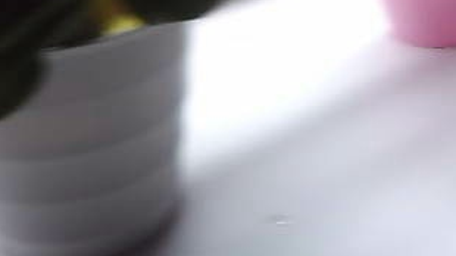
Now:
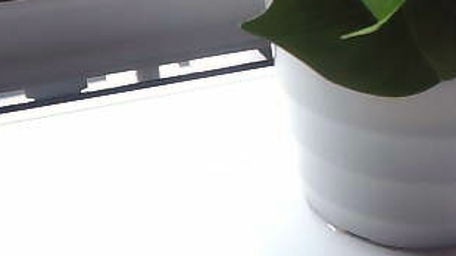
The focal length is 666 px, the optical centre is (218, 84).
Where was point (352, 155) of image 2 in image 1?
[1, 188]
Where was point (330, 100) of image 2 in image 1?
out of view
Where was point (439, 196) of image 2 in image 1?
[94, 210]
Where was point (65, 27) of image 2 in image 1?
out of view
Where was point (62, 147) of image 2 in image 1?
out of view
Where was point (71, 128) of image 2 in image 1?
out of view
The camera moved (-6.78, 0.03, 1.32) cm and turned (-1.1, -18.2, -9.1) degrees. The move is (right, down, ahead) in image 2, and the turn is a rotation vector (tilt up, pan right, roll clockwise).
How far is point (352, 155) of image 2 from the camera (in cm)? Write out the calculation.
Same point in image 1: (1, 188)
Lens distortion: small
Corrected for the turn = (1, 188) rotated by (1.1, 18.2, 9.1) degrees = (207, 152)
Shift in x = 207 - 352 = -145 px
Pixels from centre = 207 - 218 = -11 px
Depth = (focal length * move right - pixels from centre * move ahead) / shift = (666 * (-6.78) - (-11) * 1.32) / (-145) = (-4515.48 - (-14.52)) / (-145) = -4500.96 / (-145) = 31.0 cm
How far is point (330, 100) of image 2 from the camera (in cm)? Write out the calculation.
Same point in image 1: out of view, so can't triangulate
Depth: about 30.3 cm
